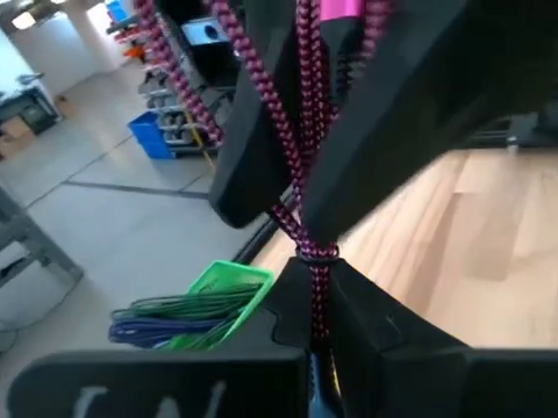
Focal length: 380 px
distance camera point <130, 93>
Reply in plain English.
Estimated at 5.08 metres.

Which is closest to the camera between point <437, 302> and point <18, 20>? Reply in plain English.
Point <437, 302> is closest.

Estimate the camera's range to point <190, 210>. Reply in plain English.
About 2.76 metres from the camera.

whats closer to the camera point <109, 207> or point <23, 246>
Reply in plain English.
That would be point <23, 246>.

i need the depth for point <109, 276>
Reply in plain English.
I'd say 2.43 metres.

how far point <437, 302> from point <23, 246>
Reply in plain English.
2.82 metres

